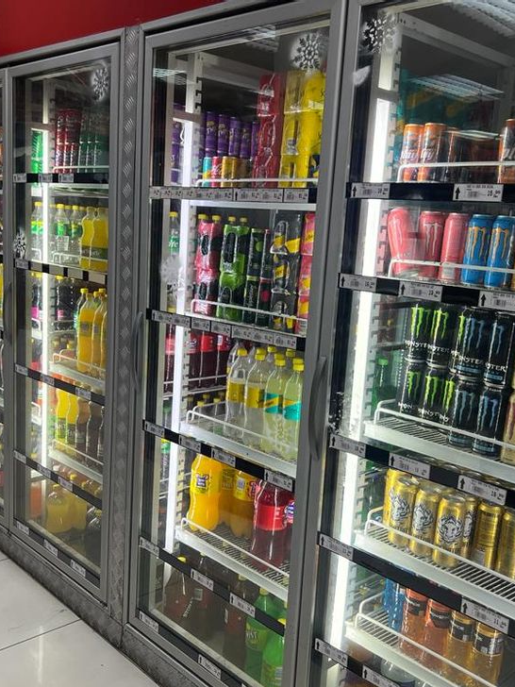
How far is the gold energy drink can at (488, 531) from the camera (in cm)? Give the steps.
Edge pixels: (491, 504), (481, 565)
Real size ~ 16.3 cm
Size in pixels = sqrt((491 - 481)**2 + (565 - 504)**2) = 62 px
Focal length ~ 710 px
Distance = focal length * real size / size in pixels = 710 * 16.3 / 62 = 186.7 cm
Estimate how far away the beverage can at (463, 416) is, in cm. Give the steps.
Edge pixels: (467, 378), (458, 446)
Real size ~ 18.1 cm
Size in pixels = sqrt((467 - 458)**2 + (446 - 378)**2) = 69 px
Distance = focal length * real size / size in pixels = 710 * 18.1 / 69 = 186.2 cm
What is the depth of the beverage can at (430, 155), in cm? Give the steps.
Edge pixels: (434, 122), (428, 181)
Real size ~ 15.9 cm
Size in pixels = sqrt((434 - 428)**2 + (181 - 122)**2) = 59 px
Distance = focal length * real size / size in pixels = 710 * 15.9 / 59 = 191.3 cm
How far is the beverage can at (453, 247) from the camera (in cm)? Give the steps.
Edge pixels: (457, 212), (448, 282)
Real size ~ 18.9 cm
Size in pixels = sqrt((457 - 448)**2 + (282 - 212)**2) = 71 px
Distance = focal length * real size / size in pixels = 710 * 18.9 / 71 = 189.0 cm
